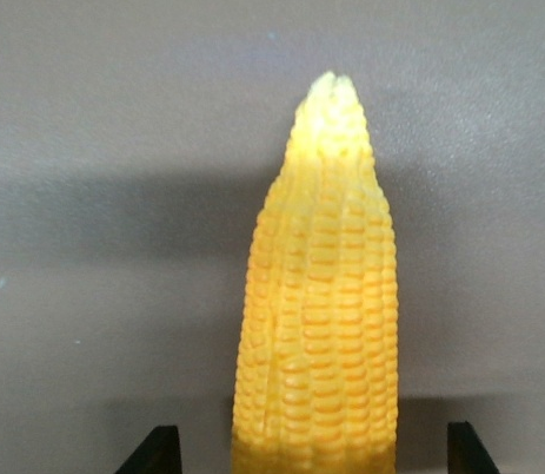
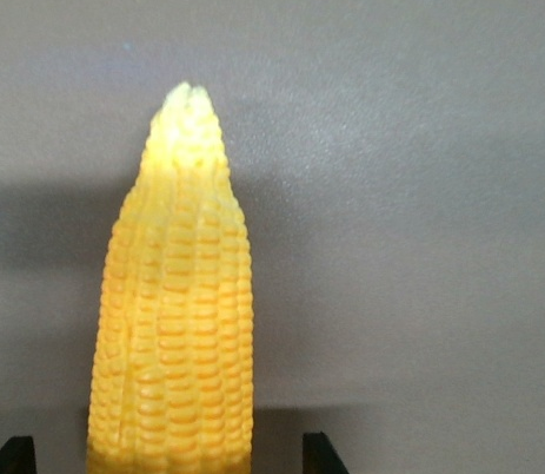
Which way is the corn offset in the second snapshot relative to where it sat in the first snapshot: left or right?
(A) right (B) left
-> (B)
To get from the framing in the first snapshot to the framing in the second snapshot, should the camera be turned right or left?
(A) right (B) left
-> (A)
